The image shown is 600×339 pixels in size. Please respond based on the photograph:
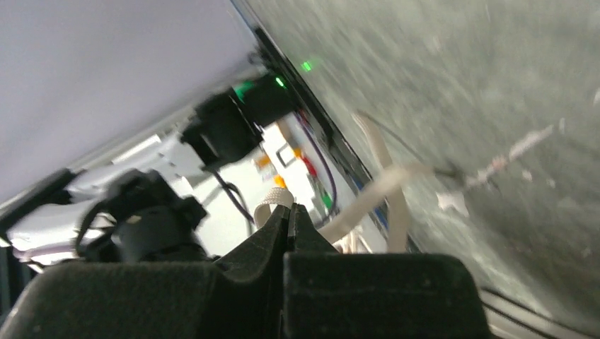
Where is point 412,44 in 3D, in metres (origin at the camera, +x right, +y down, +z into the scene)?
(0.046, -0.052, 0.130)

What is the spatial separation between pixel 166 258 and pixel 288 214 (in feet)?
0.387

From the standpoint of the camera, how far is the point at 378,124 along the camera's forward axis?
219 mm

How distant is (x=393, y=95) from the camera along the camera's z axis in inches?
6.84

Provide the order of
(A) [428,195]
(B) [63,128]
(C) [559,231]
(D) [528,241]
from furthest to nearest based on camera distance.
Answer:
(B) [63,128] > (A) [428,195] > (D) [528,241] > (C) [559,231]

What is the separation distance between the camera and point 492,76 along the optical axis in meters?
0.100

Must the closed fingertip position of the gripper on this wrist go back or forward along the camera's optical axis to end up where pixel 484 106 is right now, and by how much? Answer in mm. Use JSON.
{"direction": "back", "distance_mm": 39}

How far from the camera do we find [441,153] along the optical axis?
0.518ft

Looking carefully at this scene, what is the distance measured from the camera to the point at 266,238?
96 millimetres

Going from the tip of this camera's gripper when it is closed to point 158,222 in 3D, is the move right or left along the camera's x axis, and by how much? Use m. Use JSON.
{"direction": "left", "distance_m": 0.101}

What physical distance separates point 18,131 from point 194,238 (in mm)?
579

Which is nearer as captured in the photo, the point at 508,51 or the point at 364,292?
the point at 364,292

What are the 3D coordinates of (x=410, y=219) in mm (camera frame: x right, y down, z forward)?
(95, 47, 279)

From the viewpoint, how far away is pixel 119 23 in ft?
1.691

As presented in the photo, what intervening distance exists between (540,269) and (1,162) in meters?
0.837

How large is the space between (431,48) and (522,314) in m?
0.156

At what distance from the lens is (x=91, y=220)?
0.892ft

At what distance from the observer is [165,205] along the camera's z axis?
0.262 meters

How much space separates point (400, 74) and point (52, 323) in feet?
0.510

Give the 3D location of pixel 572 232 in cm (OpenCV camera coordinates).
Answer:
(9.2, 2.2, 10.5)

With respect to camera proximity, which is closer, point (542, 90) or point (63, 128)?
point (542, 90)

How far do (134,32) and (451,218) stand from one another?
596 millimetres

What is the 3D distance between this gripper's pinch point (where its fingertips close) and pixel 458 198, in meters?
0.092

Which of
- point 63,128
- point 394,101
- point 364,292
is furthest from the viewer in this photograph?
point 63,128

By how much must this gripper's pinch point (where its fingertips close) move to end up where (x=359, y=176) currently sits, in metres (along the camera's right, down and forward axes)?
(0.069, -0.009, 0.215)

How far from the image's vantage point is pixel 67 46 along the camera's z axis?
0.501 m

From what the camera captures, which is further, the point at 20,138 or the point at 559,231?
the point at 20,138
